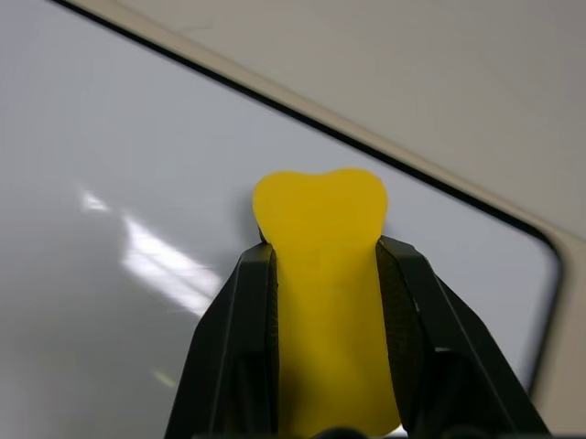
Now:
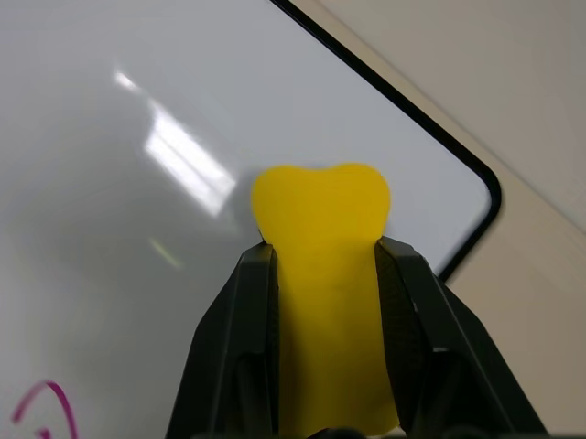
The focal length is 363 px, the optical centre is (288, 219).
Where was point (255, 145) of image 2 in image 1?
hidden
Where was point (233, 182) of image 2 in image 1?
hidden
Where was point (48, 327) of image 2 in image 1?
out of view
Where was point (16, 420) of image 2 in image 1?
out of view
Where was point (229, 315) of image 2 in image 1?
on the gripper
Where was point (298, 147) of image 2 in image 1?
hidden
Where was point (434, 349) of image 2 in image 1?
on the gripper
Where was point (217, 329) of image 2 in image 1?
on the gripper
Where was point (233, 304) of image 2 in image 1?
on the gripper
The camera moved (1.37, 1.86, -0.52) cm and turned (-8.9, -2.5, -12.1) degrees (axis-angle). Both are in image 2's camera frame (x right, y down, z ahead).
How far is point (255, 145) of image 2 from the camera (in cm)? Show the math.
Same point in image 1: hidden, so can't triangulate
Depth by eye ≈ 12.0 cm
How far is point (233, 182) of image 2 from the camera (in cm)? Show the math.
Same point in image 1: hidden, so can't triangulate
Depth by eye ≈ 11.9 cm
